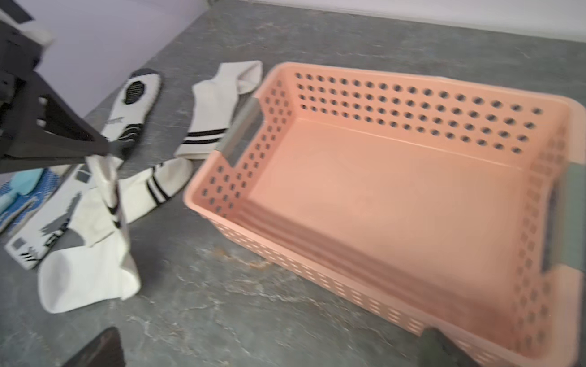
camera-to-pink basket at column 417, row 84 distance (cm)	31.8
foreground pick, pixel column 378, row 95 vs pixel column 114, row 94	pixel column 378, row 95
foreground pick, pixel column 370, row 267 vs pixel column 294, row 144	pixel column 370, row 267
depth of pixel column 459, row 361 (cm)	8.4
camera range to pixel column 277, row 279 (cm)	31.6
